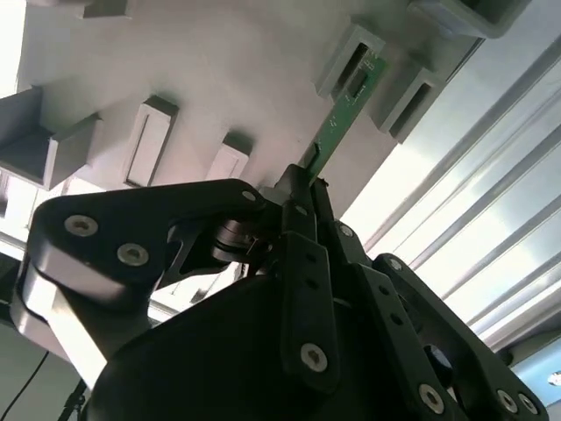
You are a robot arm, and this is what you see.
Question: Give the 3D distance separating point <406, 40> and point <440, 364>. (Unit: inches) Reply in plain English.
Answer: The distance from point <406, 40> to point <440, 364> is 6 in.

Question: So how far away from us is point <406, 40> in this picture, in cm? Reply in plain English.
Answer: The distance between the lens and point <406, 40> is 17 cm.

